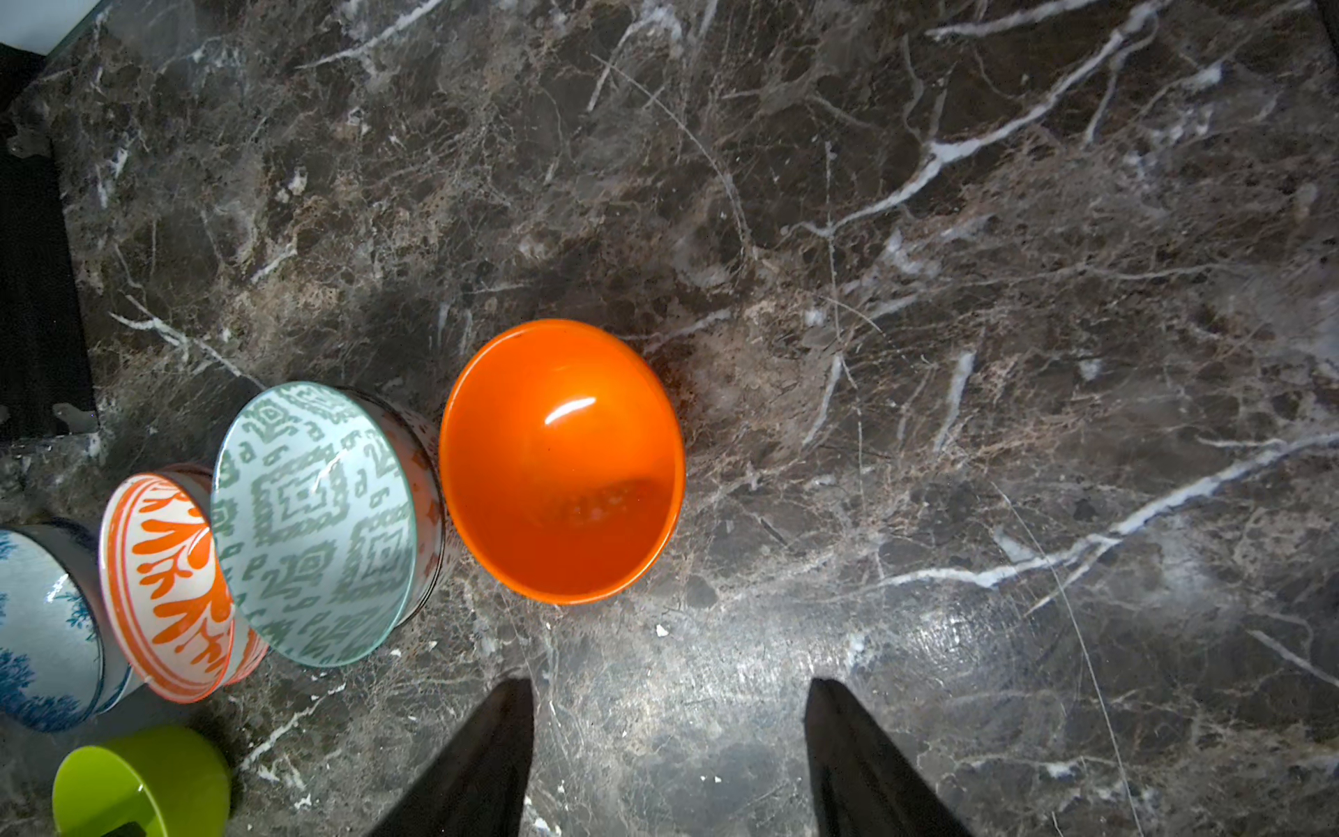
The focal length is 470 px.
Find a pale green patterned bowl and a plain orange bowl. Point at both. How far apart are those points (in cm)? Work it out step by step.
Pale green patterned bowl: pixel (314, 501), depth ≈ 25.3 cm
Plain orange bowl: pixel (560, 425), depth ≈ 23.8 cm
Difference in the image plane ≈ 14.1 cm
Depth difference = 25.3 − 23.8 = 1.5 cm
Distance = √(difference in the image plane² + depth difference²) = √(14.1² + 1.5²) = 14.2 cm
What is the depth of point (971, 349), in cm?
20.6
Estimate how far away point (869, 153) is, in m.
0.21
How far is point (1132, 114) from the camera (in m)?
0.18
